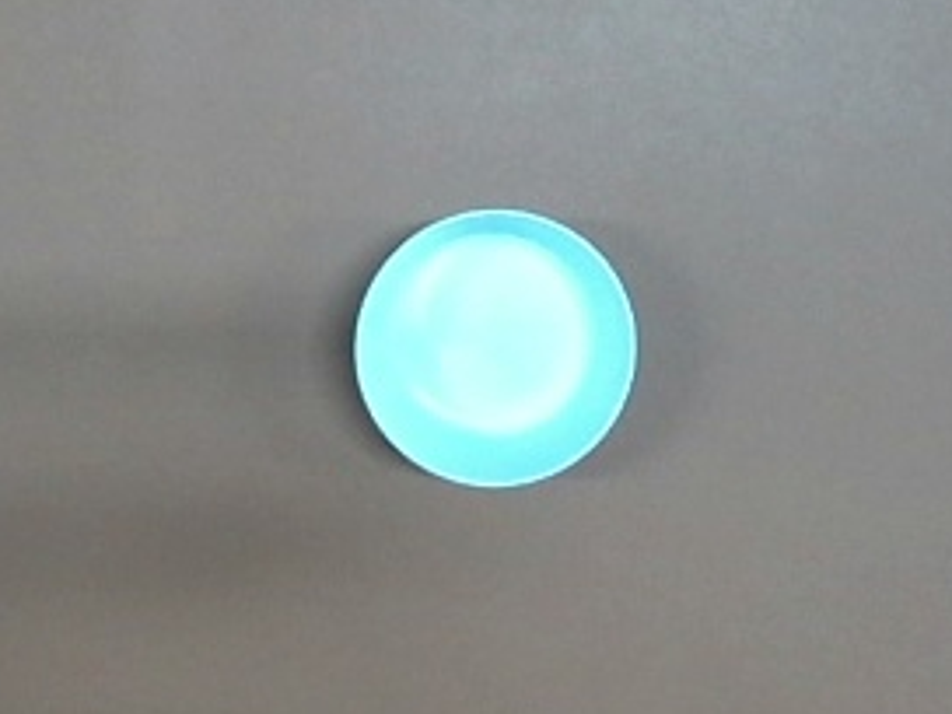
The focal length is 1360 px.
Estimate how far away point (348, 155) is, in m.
0.614
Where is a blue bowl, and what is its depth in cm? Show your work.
Pixel: (495, 351)
Edges: (351, 350), (638, 350)
Apparent size = 638 - 351 = 287 px
True size ≈ 12.8 cm
Distance = focal length · true size / apparent size = 1360 · 12.8 / 287 = 60.7 cm
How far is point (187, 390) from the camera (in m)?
0.635
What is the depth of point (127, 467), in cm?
64.2
